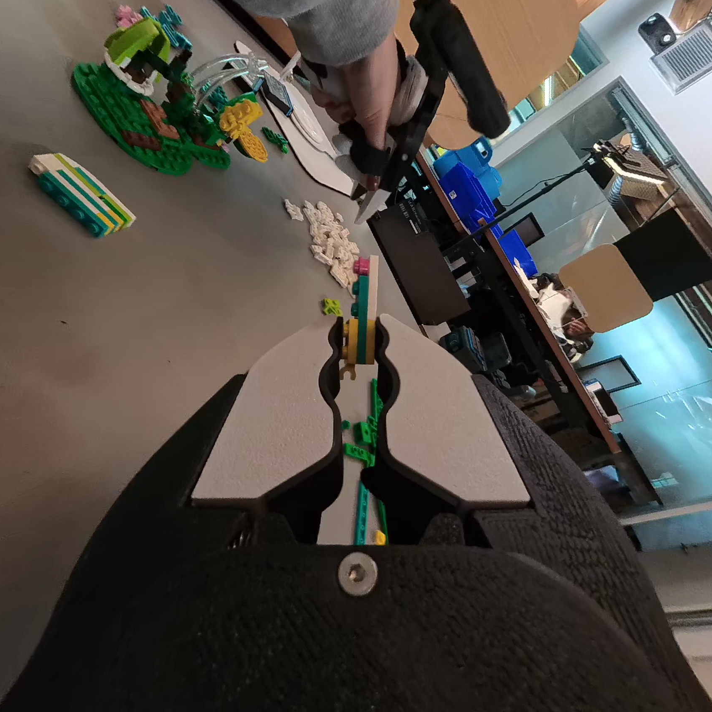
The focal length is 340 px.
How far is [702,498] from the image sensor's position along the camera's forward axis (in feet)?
9.892

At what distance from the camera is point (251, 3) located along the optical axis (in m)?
0.196

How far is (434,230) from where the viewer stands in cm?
185.1

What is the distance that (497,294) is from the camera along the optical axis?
1.634 metres

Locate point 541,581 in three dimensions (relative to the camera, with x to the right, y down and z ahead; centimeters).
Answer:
(2.7, 3.2, 5.1)

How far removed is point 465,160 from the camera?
1.930 meters

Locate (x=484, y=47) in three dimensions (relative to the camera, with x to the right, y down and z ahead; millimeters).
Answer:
(171, -412, 424)

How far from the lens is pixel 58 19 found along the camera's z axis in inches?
8.35

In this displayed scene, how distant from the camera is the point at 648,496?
128.71 inches

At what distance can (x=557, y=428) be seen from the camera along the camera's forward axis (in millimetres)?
1831

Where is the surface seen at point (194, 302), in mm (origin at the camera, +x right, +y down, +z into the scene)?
(-96, -33, 202)

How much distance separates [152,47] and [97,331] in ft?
0.638

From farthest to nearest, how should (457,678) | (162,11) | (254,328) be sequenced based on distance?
(162,11)
(254,328)
(457,678)

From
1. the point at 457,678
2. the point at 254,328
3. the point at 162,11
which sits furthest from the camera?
the point at 162,11

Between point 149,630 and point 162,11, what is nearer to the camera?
point 149,630

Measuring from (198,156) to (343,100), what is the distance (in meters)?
0.134

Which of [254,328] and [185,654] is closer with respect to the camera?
[185,654]

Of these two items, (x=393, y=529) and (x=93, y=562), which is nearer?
(x=93, y=562)

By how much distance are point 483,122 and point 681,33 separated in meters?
4.363

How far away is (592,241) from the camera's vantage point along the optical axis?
3218mm

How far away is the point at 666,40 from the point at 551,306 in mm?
3184

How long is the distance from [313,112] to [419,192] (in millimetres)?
1365

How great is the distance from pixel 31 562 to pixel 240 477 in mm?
95
